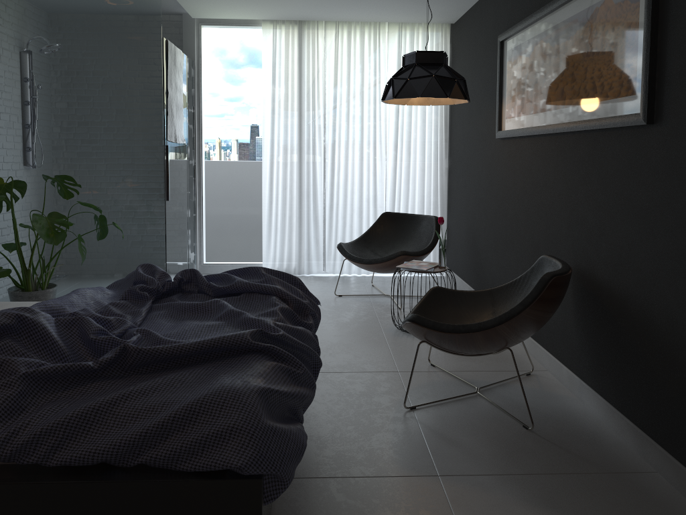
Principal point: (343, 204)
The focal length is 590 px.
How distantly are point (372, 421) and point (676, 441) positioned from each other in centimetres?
121

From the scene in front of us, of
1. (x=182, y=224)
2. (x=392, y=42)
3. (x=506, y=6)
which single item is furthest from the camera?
(x=392, y=42)

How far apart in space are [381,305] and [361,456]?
243cm

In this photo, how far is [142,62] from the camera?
4581 mm

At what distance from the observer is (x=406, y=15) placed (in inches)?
213

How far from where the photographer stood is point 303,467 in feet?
7.51

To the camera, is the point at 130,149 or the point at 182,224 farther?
the point at 182,224

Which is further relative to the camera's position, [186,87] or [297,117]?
[297,117]

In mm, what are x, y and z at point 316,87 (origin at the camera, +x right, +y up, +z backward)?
(-259, 1146, -5796)

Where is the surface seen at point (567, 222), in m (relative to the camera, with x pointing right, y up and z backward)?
(1.18, -0.10, -3.12)

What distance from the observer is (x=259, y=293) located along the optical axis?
2.66 metres

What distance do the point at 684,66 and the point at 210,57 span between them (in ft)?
15.0

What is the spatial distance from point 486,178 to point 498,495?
2.83m

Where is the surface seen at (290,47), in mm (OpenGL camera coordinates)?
(-512, 1524, -5760)

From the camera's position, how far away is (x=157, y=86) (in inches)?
181

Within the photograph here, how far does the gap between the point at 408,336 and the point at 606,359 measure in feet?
4.89

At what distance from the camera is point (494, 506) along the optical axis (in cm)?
204

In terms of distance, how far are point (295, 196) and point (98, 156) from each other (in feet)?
6.33

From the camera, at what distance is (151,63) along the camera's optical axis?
458 cm

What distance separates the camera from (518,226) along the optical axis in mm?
3865

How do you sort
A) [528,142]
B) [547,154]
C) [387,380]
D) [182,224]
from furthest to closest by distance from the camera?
[182,224] > [528,142] > [547,154] > [387,380]

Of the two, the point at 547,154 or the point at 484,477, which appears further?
the point at 547,154

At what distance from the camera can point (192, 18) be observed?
571cm
